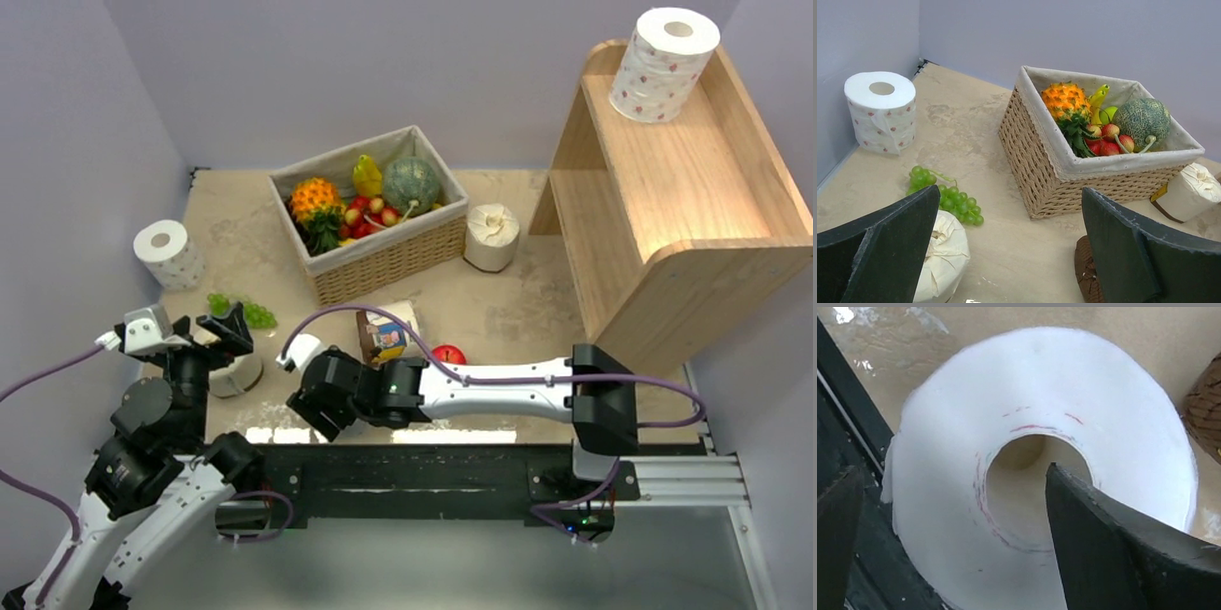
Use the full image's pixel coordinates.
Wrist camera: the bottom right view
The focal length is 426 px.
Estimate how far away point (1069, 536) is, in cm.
12.0
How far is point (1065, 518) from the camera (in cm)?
12.5
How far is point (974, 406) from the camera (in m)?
0.149
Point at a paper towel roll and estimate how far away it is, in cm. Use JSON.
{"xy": [959, 389], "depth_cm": 15.0}
